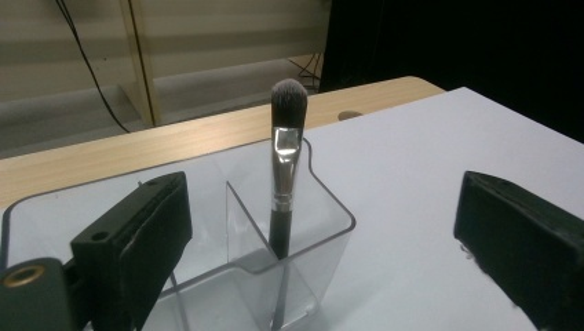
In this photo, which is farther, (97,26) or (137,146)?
(97,26)

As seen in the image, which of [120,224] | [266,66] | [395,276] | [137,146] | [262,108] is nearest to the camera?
[120,224]

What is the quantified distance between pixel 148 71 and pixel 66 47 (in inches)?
11.46

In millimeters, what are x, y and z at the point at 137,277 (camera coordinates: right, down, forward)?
(-34, 25, 65)

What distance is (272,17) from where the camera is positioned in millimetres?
1476

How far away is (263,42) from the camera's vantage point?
153.3cm

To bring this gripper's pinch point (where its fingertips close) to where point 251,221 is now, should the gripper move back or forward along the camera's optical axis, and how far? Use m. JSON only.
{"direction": "forward", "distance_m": 0.029}

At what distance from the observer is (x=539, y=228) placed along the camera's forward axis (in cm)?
6.5

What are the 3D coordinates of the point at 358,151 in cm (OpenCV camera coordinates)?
(7.5, -1.7, 33.8)

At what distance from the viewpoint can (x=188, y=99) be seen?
1.598 metres

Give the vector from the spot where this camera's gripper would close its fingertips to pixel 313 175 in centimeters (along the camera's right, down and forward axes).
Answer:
(0.2, -0.2, 5.0)

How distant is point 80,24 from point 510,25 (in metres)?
1.380

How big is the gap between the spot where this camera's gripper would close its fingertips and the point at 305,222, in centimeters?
6.0

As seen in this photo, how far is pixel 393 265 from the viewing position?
227 mm

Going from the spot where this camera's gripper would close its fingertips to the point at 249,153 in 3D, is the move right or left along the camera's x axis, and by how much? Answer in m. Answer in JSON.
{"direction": "left", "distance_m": 0.032}

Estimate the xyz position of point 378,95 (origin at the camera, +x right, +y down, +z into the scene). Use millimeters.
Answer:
(143, -117, 500)

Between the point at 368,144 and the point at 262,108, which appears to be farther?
the point at 262,108

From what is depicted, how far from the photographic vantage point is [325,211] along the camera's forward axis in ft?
0.511

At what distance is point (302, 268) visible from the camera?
0.134 metres

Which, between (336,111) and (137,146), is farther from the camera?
(336,111)

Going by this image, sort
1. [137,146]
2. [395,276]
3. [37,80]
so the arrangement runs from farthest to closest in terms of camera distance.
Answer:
[37,80] > [137,146] > [395,276]

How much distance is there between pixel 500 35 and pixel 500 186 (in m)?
1.059

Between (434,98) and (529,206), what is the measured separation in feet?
1.491

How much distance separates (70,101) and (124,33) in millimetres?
516

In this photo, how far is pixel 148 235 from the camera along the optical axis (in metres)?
0.069

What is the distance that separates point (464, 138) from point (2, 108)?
1.713 metres

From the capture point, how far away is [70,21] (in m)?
0.944
